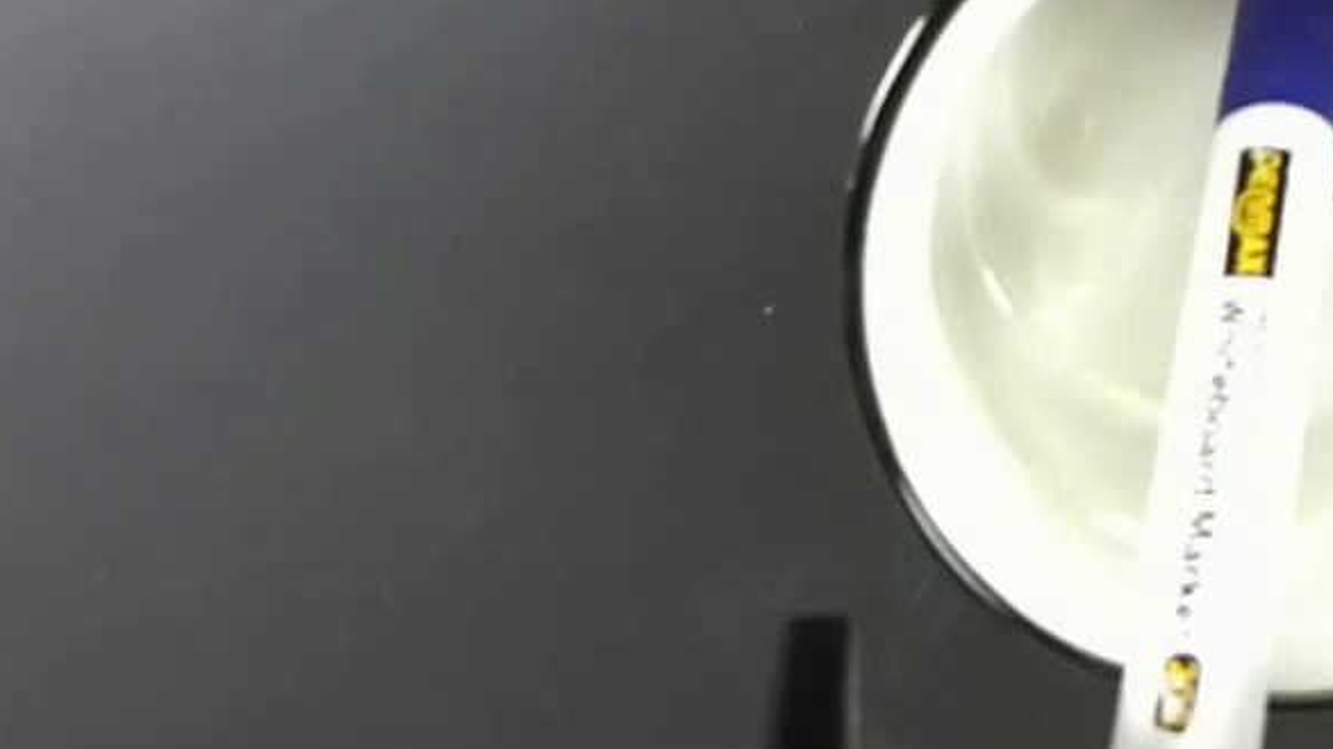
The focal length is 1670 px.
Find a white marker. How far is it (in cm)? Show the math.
Pixel: (1236, 374)
Opposite edges: (1169, 381), (1302, 402)
Size in pixels = √((1302 - 1169)² + (402 - 381)²) = 135 px
Real size ≈ 1.5 cm
Distance from the camera = focal length · real size / size in pixels = 1670 · 1.5 / 135 = 18.6 cm
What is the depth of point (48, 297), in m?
0.269
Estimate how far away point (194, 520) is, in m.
0.281
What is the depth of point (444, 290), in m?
0.265
